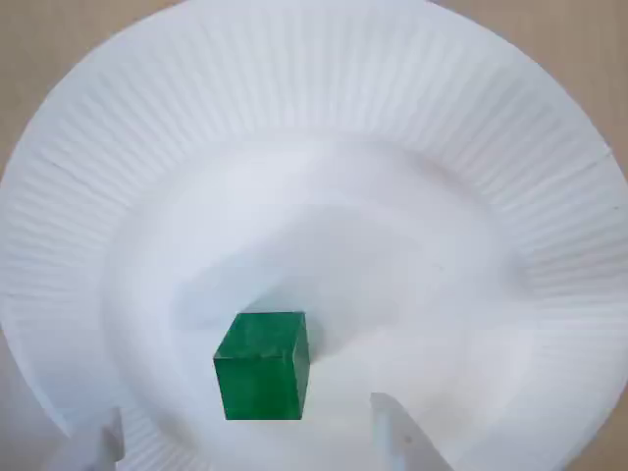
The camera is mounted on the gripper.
- How much distance lies between the cube @ (x=262, y=366) and pixel (x=320, y=341), point to point? A rough figure will do.
- About 3 centimetres
- How far apart, point to point, are pixel (x=65, y=345) and pixel (x=256, y=30)? A rough figure will do.
- About 11 centimetres
- Estimate the distance between the camera and pixel (x=207, y=178). A rough figure will do.
- About 10 centimetres
